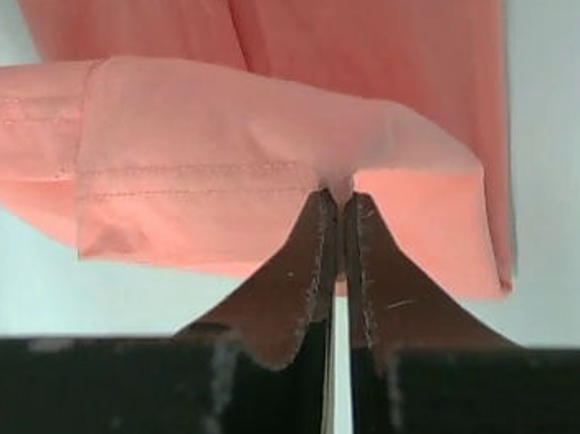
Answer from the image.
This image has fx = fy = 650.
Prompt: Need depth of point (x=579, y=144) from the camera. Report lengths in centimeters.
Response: 22.7 centimeters

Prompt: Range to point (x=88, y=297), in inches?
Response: 15.3 inches

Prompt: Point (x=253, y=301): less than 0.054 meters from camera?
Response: Nope

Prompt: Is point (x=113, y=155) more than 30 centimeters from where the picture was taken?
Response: Nope

